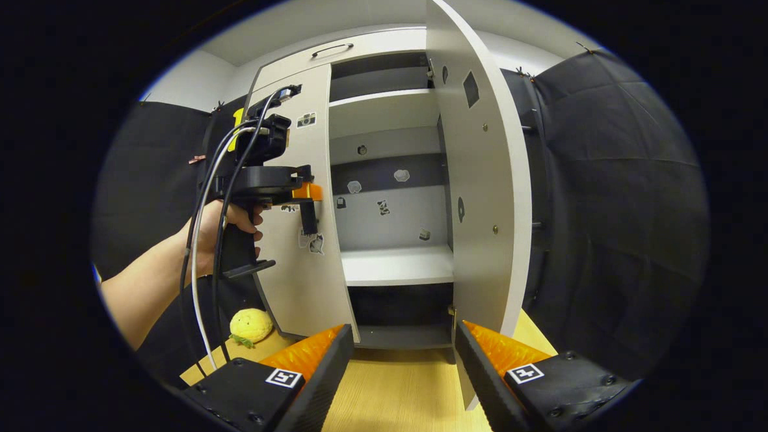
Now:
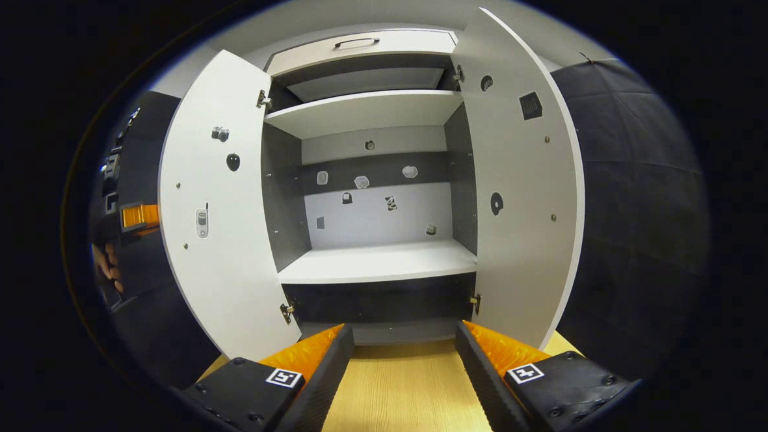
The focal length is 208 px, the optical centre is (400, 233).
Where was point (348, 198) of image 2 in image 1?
[342, 203]
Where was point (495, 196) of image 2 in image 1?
[460, 200]
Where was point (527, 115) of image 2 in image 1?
[470, 103]
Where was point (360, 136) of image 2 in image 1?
[352, 141]
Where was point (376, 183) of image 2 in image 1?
[368, 188]
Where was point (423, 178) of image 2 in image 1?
[416, 182]
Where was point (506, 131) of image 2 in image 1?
[460, 124]
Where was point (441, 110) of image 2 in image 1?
[426, 110]
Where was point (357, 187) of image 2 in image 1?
[350, 192]
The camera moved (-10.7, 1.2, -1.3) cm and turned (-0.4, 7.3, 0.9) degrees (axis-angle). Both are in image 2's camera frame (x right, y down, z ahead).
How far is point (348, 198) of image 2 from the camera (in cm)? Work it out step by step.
Same point in image 1: (342, 203)
Lens distortion: small
Without the rotation = (342, 203) rotated by (0.4, -7.3, -0.9) degrees = (312, 201)
Disparity in x = 312 - 348 = -36 px
Pixels from centre = 312 - 400 = -88 px
Depth = (focal length · move right - pixels from centre · move ahead) / disparity = (208 · (-10.7) - (-88) · (-1.3)) / (-36) = (-2225.6 - 114.4) / (-36) = -2340 / (-36) = 65.0 cm
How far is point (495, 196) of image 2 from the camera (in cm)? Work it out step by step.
Same point in image 1: (460, 200)
Lens distortion: too large to triangulate
Depth by eye ≈ 31.4 cm
